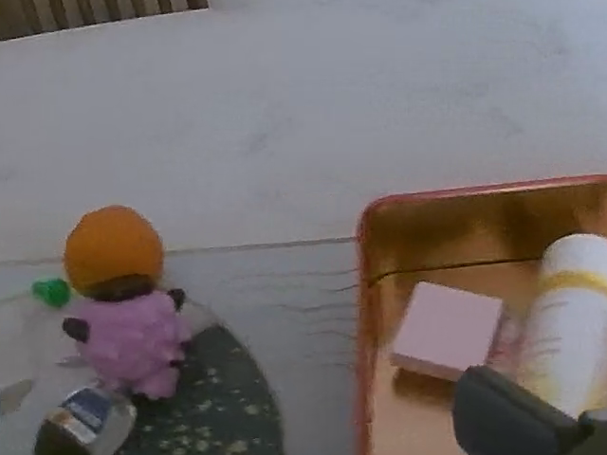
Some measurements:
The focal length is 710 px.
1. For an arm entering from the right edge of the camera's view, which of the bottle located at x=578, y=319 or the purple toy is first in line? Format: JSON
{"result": "the bottle"}
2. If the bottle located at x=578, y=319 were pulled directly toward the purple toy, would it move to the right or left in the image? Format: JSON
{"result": "left"}
